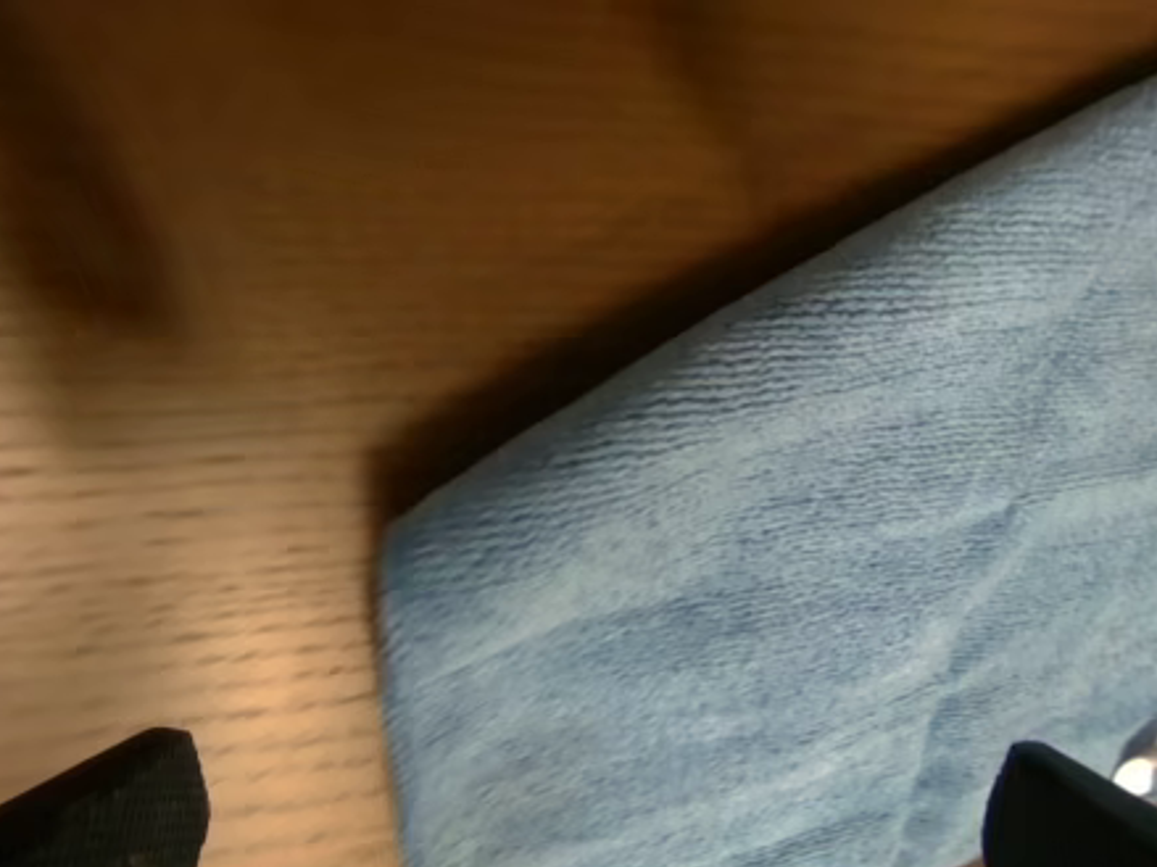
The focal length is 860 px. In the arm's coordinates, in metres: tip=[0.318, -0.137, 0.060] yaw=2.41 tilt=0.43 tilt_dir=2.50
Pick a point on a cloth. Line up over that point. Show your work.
Cloth: pixel (889, 541)
Spot straight below the gripper: (441, 548)
Offset right in the image ≈ 0.110 m
Offset up in the image ≈ -0.027 m
Image right, in the arm's axes = (cos(yaw), sin(yaw)) = (cos(2.41), sin(2.41)) = (-0.744, 0.668)
Image up, in the arm's axes = (-sin(yaw), cos(yaw)) = (-0.668, -0.744)
Move = offset right * image right + offset up * image up = 0.110 * (-0.744, 0.668) + (-0.027) * (-0.668, -0.744) = (-0.064, 0.094) m
Target = tip + move = (0.318, -0.137) + (-0.064, 0.094) = (0.254, -0.043) m
Distance to move = sqrt((-0.064)^2 + 0.094^2) = 0.114 m
Already lined up (within 0.02 m)? 0.114 >= 0.02, so no
